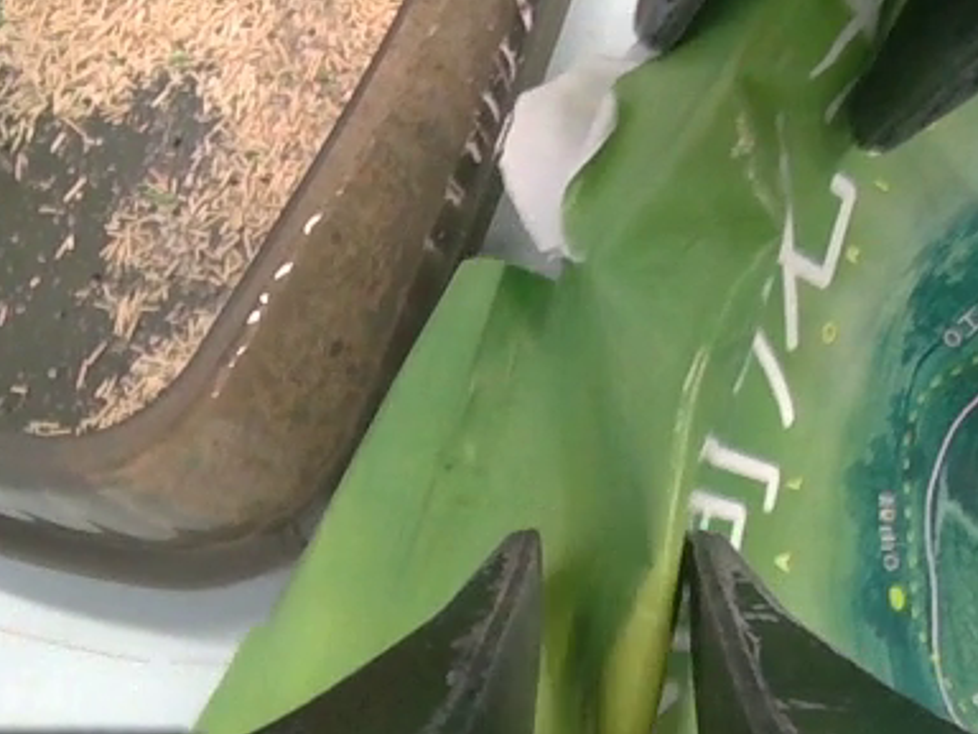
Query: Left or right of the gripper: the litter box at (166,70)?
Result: left
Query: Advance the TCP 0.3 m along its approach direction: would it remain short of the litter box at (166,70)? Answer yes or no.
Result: no
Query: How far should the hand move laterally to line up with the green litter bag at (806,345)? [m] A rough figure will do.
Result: 0.03 m to the right
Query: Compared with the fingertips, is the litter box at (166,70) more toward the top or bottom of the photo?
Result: top
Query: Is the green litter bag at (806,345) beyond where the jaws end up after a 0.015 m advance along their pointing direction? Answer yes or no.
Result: yes
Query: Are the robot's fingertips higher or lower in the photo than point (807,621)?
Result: higher
